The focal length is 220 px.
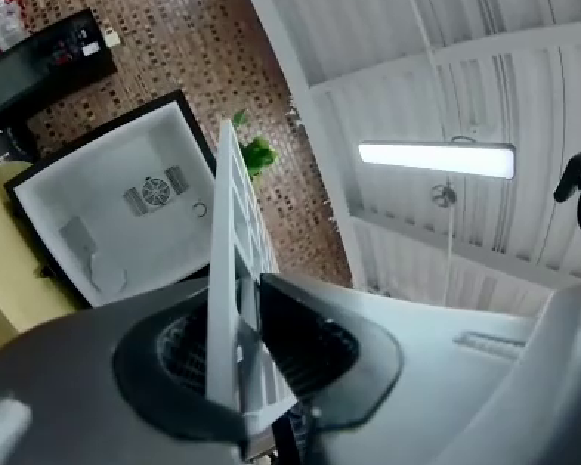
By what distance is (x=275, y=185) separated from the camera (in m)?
2.165

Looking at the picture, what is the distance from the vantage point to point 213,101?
57.59 inches

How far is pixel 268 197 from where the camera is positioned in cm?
216.2

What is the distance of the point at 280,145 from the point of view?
2024 millimetres

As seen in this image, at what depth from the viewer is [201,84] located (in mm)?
1351

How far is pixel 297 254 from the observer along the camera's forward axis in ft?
8.968
